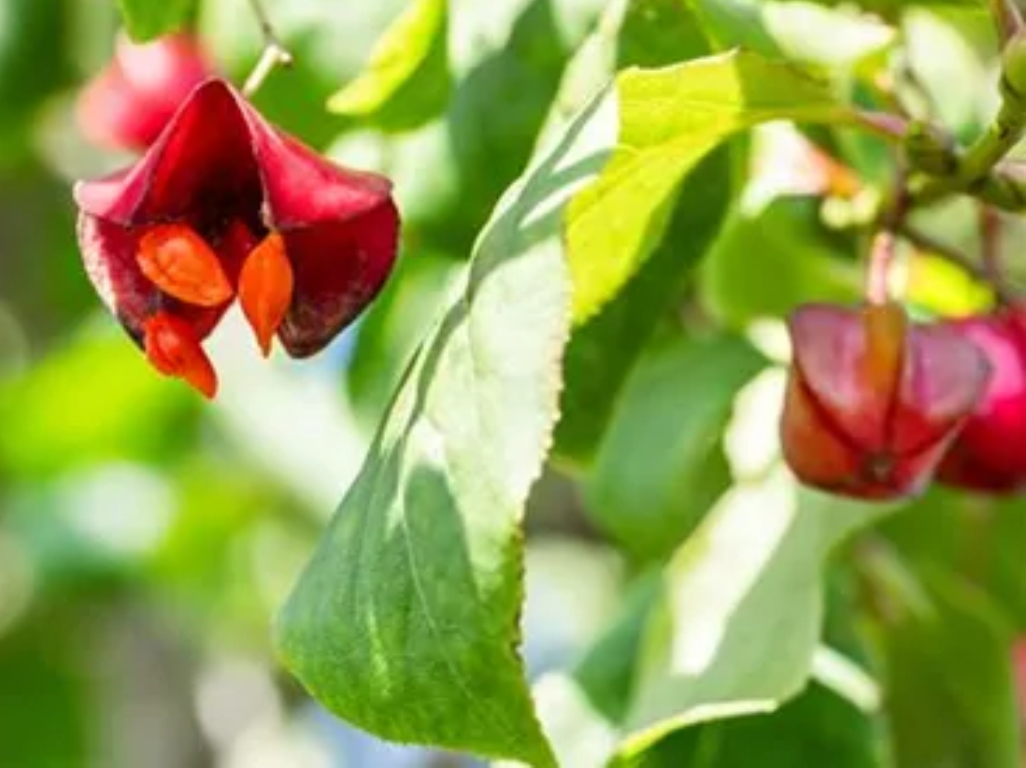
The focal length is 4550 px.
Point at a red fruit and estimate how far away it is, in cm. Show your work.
Location: (234, 234)
Opposite edges: (79, 231), (396, 239)
Size in pixels = √((396 − 79)² + (239 − 231)²) = 317 px
Actual size ≈ 1.6 cm
Distance from the camera = focal length × actual size / size in pixels = 4550 × 1.6 / 317 = 23.0 cm
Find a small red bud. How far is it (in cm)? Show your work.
Location: (876, 399)
Opposite edges: (786, 461), (962, 337)
Size in pixels = √((962 − 786)² + (461 − 337)²) = 215 px
Actual size ≈ 1.2 cm
Distance from the camera = focal length × actual size / size in pixels = 4550 × 1.2 / 215 = 25.4 cm
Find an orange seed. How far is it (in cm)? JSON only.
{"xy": [264, 290], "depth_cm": 22.8}
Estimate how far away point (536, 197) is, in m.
0.221
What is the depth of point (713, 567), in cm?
27.5
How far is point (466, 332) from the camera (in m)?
0.218
